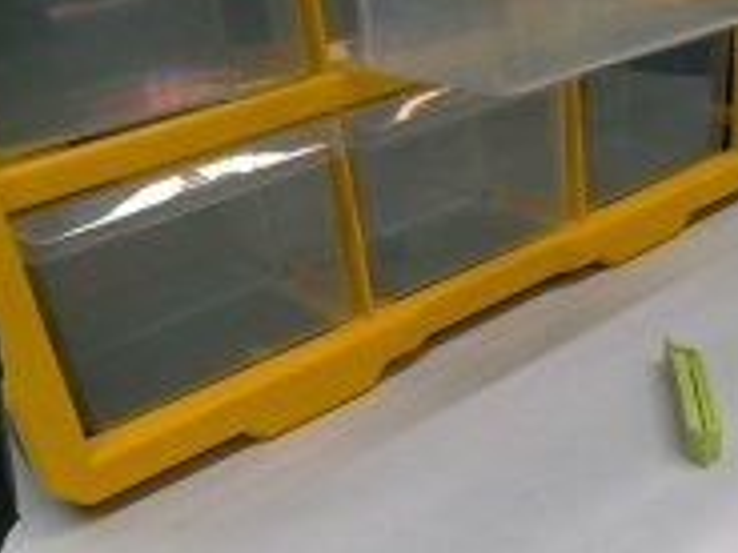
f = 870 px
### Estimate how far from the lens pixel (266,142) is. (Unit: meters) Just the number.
0.299

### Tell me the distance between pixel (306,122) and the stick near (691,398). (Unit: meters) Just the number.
0.161

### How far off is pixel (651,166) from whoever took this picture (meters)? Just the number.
0.433

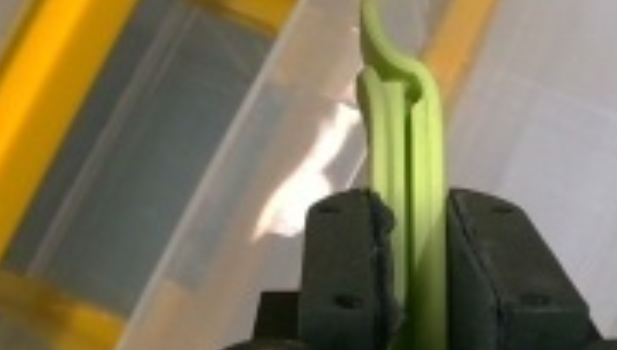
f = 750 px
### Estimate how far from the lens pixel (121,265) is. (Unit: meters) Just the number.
0.317

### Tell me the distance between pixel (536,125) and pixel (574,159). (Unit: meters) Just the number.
0.022

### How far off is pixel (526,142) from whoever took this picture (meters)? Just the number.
0.315

